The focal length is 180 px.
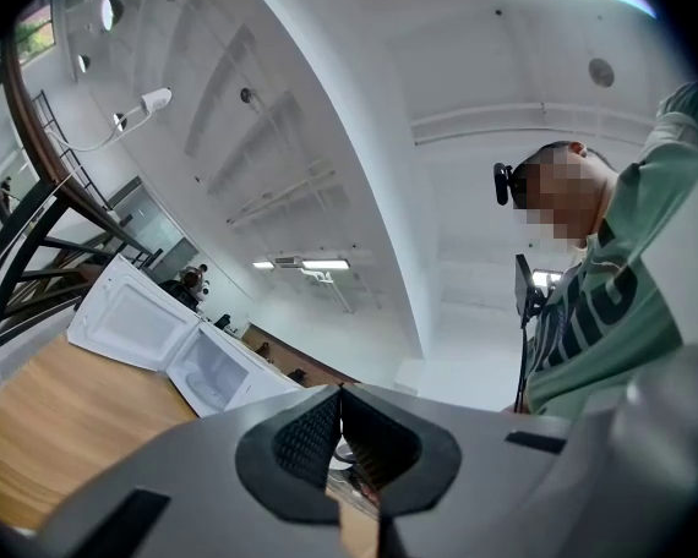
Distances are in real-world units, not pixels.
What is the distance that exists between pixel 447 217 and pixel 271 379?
262.9 centimetres

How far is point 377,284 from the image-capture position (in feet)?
11.85

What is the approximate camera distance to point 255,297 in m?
5.86

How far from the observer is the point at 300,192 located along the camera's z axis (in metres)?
3.08

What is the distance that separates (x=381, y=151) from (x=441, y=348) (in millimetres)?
2858

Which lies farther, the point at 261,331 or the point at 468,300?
the point at 261,331

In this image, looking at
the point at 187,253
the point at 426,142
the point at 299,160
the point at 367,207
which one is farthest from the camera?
the point at 187,253

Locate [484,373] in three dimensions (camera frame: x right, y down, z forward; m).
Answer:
(2.023, 1.356, 2.216)

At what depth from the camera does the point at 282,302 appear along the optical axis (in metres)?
5.47

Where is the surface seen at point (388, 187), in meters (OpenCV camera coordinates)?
(0.306, -0.697, 1.342)

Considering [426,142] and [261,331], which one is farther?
[261,331]

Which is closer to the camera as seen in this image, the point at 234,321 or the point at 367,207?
the point at 367,207

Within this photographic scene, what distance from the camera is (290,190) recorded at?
3104mm

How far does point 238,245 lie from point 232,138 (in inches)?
130.54

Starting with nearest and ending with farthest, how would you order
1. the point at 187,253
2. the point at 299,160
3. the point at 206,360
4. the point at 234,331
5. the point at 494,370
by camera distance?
1. the point at 206,360
2. the point at 494,370
3. the point at 299,160
4. the point at 187,253
5. the point at 234,331

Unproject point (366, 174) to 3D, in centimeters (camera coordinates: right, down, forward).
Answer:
(11.6, -65.7, 108.9)

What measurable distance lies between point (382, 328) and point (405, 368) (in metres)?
1.10

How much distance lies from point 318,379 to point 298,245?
3.12 metres

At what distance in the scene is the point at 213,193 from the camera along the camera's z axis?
440.9cm

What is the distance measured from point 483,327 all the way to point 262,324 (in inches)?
214.41

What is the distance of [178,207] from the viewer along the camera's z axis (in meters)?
3.80

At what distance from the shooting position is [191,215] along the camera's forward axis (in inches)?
163.07

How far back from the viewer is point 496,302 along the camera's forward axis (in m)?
2.60
